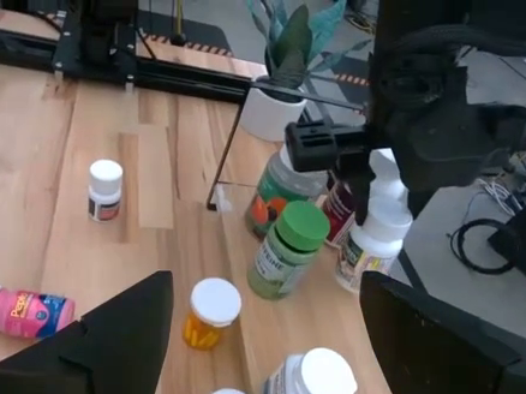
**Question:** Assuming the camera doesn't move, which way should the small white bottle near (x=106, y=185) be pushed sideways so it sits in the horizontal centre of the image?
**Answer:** right

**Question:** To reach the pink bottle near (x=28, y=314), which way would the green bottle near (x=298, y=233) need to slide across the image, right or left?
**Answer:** left

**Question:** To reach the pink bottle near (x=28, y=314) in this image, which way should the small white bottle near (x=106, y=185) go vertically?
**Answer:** down

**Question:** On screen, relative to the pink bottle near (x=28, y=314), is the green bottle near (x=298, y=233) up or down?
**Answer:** up

